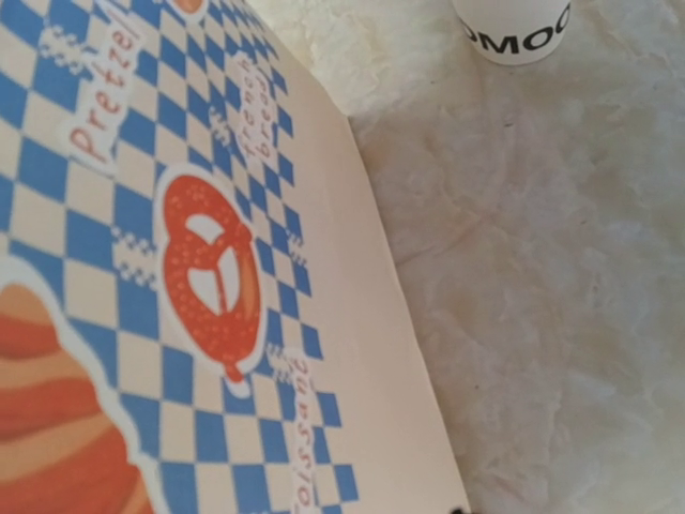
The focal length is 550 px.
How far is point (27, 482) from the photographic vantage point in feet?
0.217

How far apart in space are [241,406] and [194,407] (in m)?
0.016

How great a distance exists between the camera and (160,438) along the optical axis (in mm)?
95

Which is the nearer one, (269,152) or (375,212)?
(269,152)

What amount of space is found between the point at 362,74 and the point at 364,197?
10.9cm

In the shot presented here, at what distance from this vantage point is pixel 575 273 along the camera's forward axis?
0.266 m

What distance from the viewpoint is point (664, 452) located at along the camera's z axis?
224mm

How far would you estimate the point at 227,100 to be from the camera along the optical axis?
171 millimetres

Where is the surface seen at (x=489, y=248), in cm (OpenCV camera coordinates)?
(8.2, -0.5, 28.8)

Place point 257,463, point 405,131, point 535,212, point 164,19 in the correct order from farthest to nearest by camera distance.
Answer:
point 405,131
point 535,212
point 164,19
point 257,463

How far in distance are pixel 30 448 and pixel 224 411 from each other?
50 millimetres

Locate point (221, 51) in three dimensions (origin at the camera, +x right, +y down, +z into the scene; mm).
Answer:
(-40, -71, 180)

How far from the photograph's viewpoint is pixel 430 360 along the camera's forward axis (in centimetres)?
28.2

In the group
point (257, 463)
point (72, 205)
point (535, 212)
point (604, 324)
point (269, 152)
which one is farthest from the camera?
point (535, 212)

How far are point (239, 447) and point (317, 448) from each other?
0.035 m

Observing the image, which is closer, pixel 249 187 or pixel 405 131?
pixel 249 187

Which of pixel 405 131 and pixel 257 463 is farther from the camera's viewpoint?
pixel 405 131

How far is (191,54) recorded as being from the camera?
15.8cm

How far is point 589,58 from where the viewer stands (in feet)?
0.977

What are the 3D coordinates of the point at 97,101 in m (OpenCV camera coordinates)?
(-0.053, -0.035, 0.113)

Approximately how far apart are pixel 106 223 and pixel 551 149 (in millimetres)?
256

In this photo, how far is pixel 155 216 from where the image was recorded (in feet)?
0.390

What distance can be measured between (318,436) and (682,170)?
23.8cm
